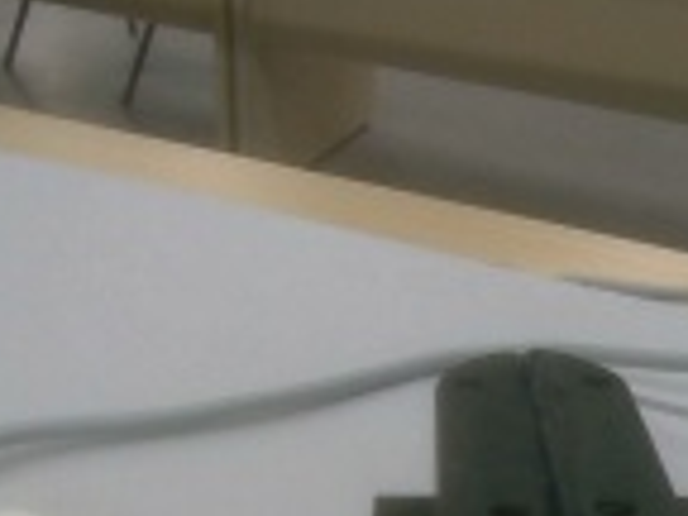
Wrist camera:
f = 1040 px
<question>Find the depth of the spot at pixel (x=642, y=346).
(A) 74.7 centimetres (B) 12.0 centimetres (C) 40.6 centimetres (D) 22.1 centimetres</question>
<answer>(C) 40.6 centimetres</answer>
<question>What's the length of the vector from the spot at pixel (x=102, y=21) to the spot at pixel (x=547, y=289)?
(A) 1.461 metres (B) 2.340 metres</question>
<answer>(B) 2.340 metres</answer>
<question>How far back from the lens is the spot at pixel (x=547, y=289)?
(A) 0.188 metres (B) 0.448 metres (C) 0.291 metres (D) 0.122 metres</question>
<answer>(B) 0.448 metres</answer>
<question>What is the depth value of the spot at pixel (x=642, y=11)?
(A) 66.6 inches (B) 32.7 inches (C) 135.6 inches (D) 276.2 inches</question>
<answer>(A) 66.6 inches</answer>
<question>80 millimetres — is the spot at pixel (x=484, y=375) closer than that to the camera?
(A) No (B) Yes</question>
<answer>(A) No</answer>
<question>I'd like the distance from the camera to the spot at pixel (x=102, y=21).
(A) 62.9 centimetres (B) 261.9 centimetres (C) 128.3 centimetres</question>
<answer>(B) 261.9 centimetres</answer>
